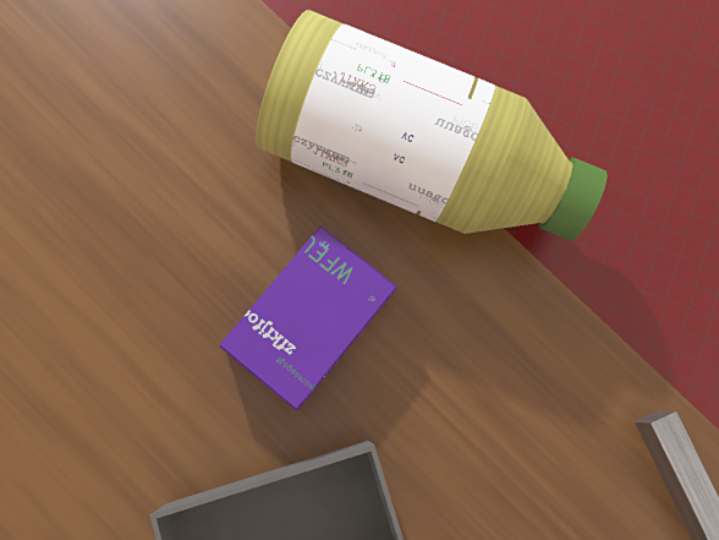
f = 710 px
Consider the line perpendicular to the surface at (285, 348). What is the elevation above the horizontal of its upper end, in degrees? About 90°
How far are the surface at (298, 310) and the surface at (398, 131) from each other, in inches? About 3 inches
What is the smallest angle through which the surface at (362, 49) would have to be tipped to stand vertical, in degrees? About 64°
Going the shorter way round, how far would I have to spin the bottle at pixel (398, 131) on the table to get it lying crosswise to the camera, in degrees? About 23°
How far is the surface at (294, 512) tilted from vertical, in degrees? About 90°
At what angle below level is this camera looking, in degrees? About 79°
